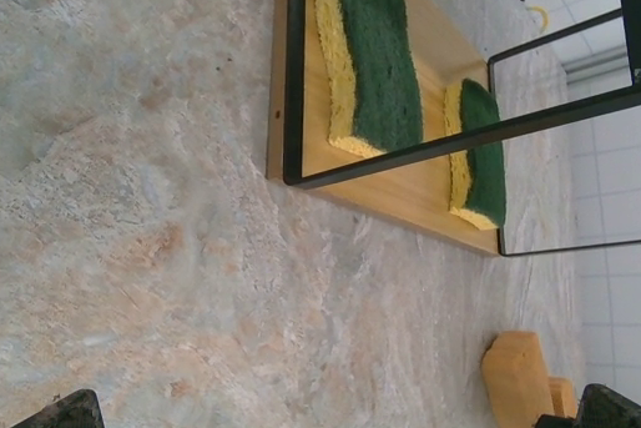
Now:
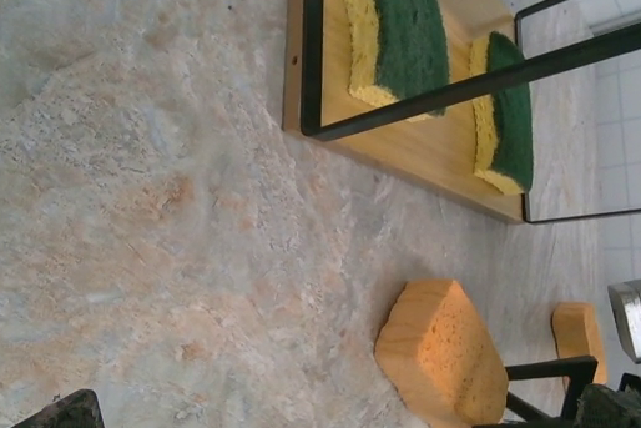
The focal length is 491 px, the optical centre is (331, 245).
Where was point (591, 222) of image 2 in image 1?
[567, 254]
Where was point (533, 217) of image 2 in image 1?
[508, 250]
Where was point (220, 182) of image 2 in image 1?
[207, 230]
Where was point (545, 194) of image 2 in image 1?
[521, 226]
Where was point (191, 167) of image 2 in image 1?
[181, 217]
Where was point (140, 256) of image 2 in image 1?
[133, 301]
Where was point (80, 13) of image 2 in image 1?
[82, 82]
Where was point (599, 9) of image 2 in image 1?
[570, 48]
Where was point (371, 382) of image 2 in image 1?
[350, 413]
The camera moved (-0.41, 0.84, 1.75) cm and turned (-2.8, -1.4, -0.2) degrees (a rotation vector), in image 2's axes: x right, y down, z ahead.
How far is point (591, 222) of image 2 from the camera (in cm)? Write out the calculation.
Same point in image 1: (567, 254)
Lens distortion: small
Corrected for the turn = (567, 254) rotated by (2.8, 1.4, 0.2) degrees = (582, 231)
Disparity in x = 582 − 591 = -9 px, too small to triangulate
Depth by eye ≈ 68.2 cm
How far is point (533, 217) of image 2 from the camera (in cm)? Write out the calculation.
Same point in image 1: (508, 250)
Lens distortion: small
Corrected for the turn = (508, 250) rotated by (2.8, 1.4, 0.2) degrees = (522, 227)
Disparity in x = 522 − 533 = -11 px
Pixels from centre = 522 − 331 = 191 px
Depth = (focal length × move right − pixels from centre × move ahead) ÷ disparity = (491 × (-0.41) − 191 × 1.75) ÷ (-11) = (-201.31 − 334.25) ÷ (-11) = -535.56 ÷ (-11) = 48.7 cm
